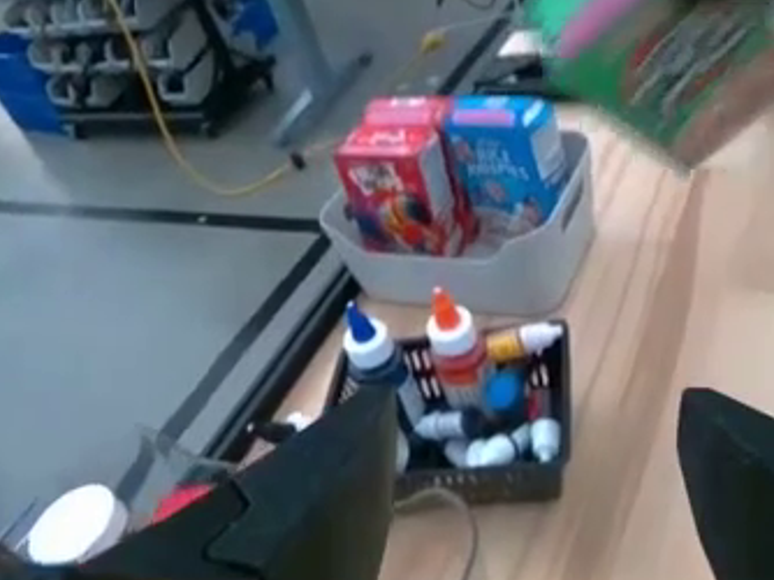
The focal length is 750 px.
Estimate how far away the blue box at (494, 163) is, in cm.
57.9
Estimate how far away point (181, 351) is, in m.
2.039
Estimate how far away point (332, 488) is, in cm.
7.5
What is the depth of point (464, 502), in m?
0.449
